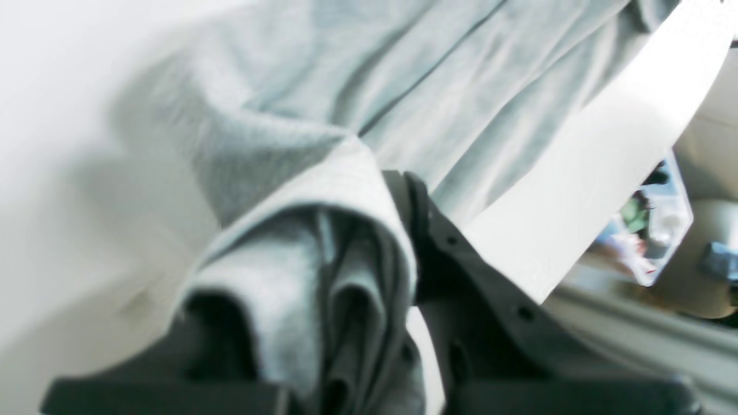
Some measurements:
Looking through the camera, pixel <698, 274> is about 131 centimetres away.
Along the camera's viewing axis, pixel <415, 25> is 18 centimetres out.
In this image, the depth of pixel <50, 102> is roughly 12 centimetres.
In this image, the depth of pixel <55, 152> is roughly 12 centimetres.
